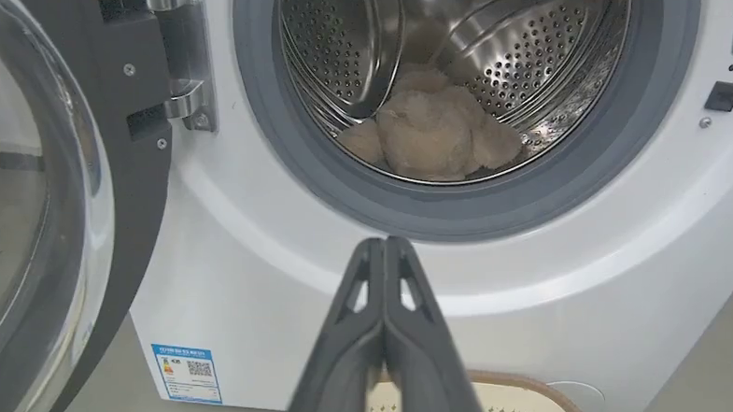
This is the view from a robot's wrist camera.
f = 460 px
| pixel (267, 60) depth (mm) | 357 |
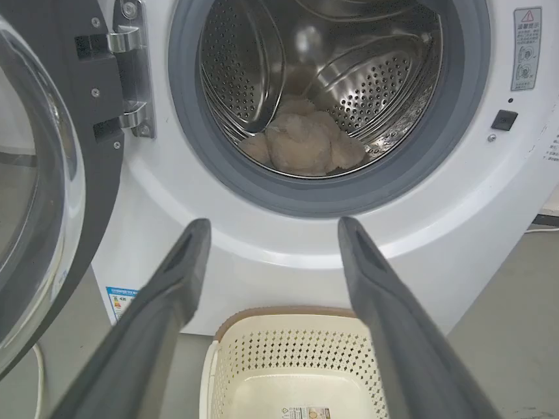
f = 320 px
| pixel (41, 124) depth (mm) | 205 |
